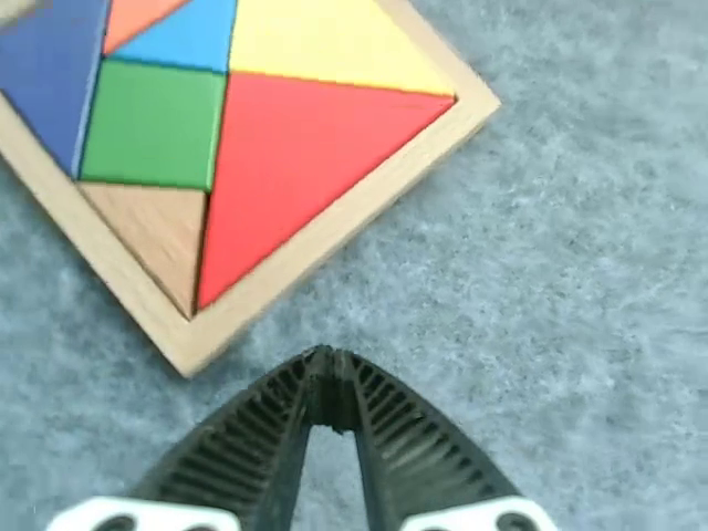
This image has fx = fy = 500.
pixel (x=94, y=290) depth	13.9 centimetres
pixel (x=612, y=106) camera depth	17.0 centimetres
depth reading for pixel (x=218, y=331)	13.2 centimetres
